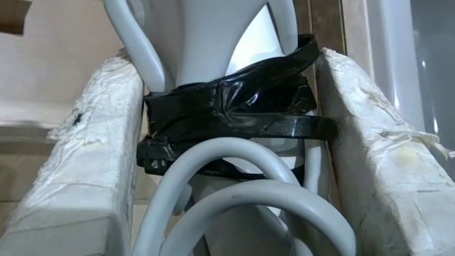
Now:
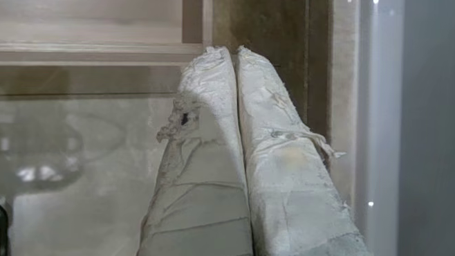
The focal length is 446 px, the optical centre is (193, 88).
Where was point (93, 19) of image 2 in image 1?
[63, 104]
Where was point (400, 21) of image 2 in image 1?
[419, 95]
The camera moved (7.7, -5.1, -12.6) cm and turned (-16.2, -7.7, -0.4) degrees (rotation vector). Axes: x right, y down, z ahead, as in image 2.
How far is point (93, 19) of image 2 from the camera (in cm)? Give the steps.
Match in image 1: (63, 104)
Lens distortion: small
With the camera's turn undone = (63, 104) rotated by (16.2, 7.7, 0.4) degrees = (124, -24)
Parallax in y = -24 - 19 = -43 px
Pixels from centre = -24 - 88 = -112 px
Depth = (focal length * move down - pixels from centre * move ahead) / parallax = (446 * (-5.1) - (-112) * (-12.6)) / (-43) = (-2274.6 - 1411.2) / (-43) = -3685.8 / (-43) = 85.7 cm
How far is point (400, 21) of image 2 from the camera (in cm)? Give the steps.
Match in image 1: (419, 95)
Lens distortion: small
With the camera's turn undone = (419, 95) rotated by (16.2, 7.7, 0.4) degrees = (512, -37)
Parallax in x = 512 - 400 = 112 px
Pixels from centre = 512 - 193 = 319 px
Depth = (focal length * move right - pixels from centre * move ahead) / parallax = (446 * 7.7 - 319 * (-12.6)) / 112 = (3434.2 - (-4019.4)) / 112 = 7453.6 / 112 = 66.5 cm
